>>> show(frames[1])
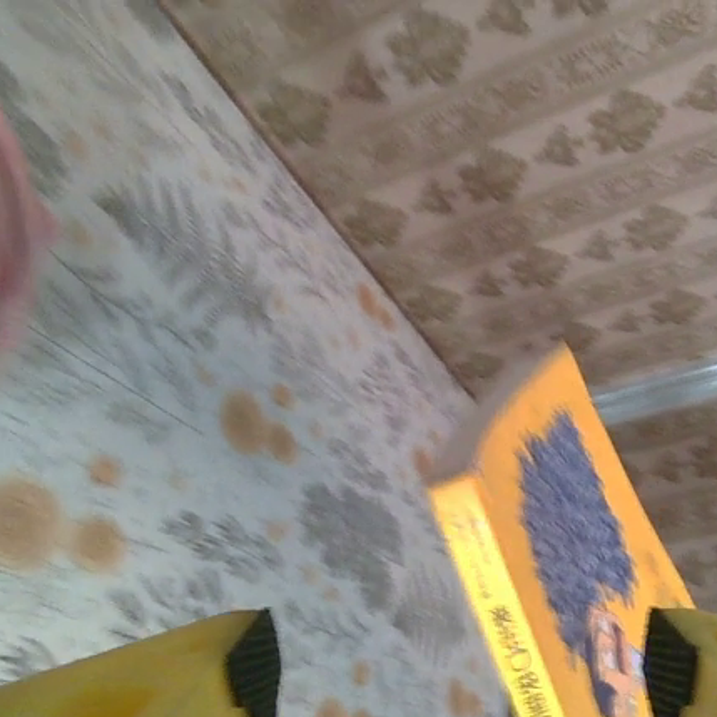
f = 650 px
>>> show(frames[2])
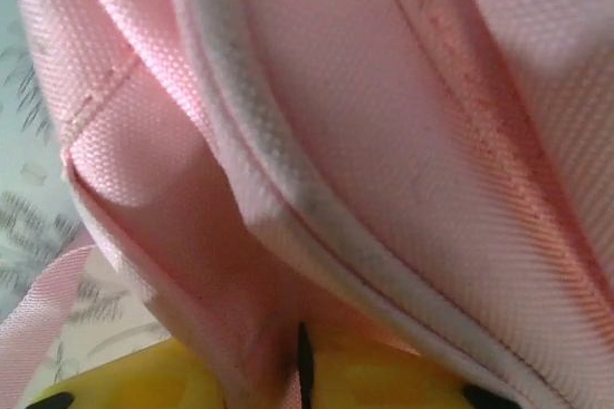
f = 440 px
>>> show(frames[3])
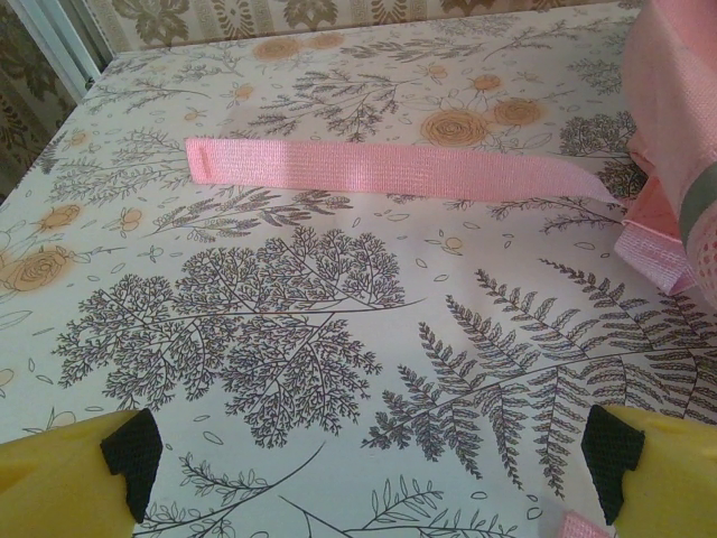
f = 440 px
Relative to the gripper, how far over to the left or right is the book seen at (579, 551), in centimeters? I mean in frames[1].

About 4.4 cm right, I think.

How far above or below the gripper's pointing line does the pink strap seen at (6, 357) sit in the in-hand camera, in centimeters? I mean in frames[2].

Go 4.7 cm down.

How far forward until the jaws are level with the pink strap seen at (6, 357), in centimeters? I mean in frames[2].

That'd be 3.8 cm.

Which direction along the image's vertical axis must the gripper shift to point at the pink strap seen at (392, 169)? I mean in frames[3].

The answer is up.

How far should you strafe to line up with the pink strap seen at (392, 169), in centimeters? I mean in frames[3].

About 1.3 cm right, I think.

